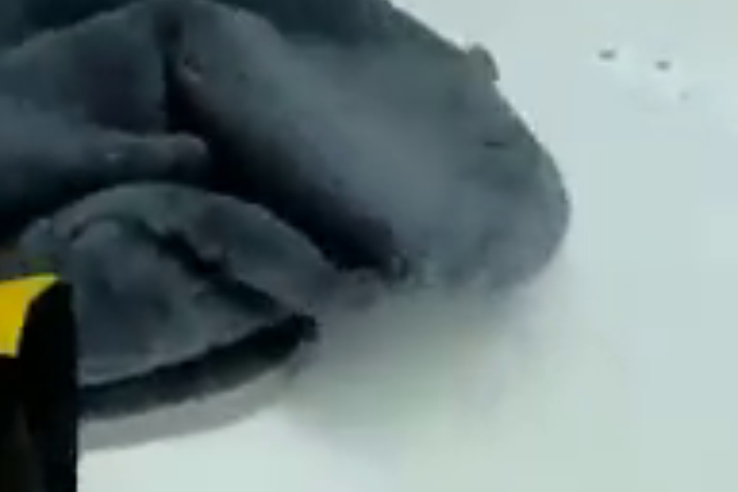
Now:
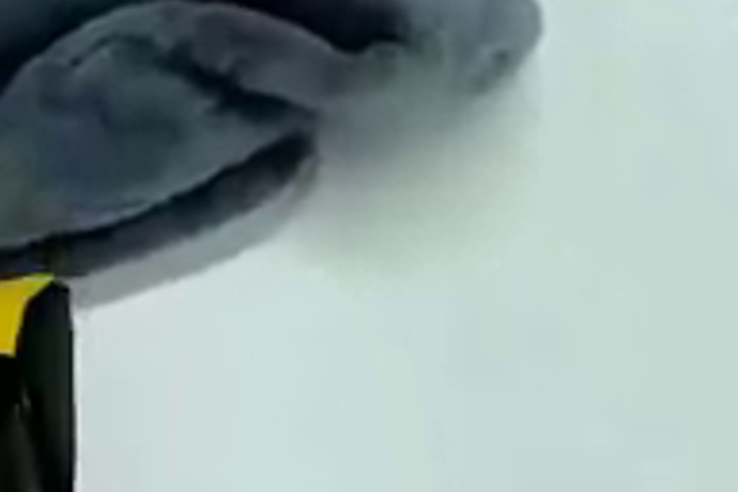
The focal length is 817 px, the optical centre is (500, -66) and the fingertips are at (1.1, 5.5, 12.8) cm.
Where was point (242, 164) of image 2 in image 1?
[228, 347]
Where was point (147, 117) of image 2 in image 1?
[142, 292]
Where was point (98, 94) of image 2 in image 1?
[97, 264]
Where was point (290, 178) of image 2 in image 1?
[284, 359]
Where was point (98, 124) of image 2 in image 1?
[95, 292]
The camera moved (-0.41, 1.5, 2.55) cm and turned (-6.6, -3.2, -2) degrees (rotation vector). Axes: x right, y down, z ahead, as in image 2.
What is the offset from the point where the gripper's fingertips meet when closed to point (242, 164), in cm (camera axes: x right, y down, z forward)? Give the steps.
Match in image 1: (228, 347)
Lens distortion: too large to triangulate
Estimated depth ≈ 22.3 cm
Right of the camera ≈ -7.5 cm
Down from the camera ≈ 6.7 cm
Offset = (right, down, depth) - fingertips = (-7.5, 6.7, 22.3) - (1.1, 5.5, 12.8) = (-8.6, 1.2, 9.5) cm
Would closing now pinch that exact spot? no
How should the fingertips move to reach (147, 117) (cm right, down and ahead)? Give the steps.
Match in image 1: (142, 292)
Lens distortion: too large to triangulate
Estimated depth ≈ 19.1 cm
Right of the camera ≈ -9.0 cm
Down from the camera ≈ 4.7 cm
Offset = (right, down, depth) - fingertips = (-9.0, 4.7, 19.1) - (1.1, 5.5, 12.8) = (-10.1, -0.8, 6.3) cm
Would closing now pinch that exact spot? no
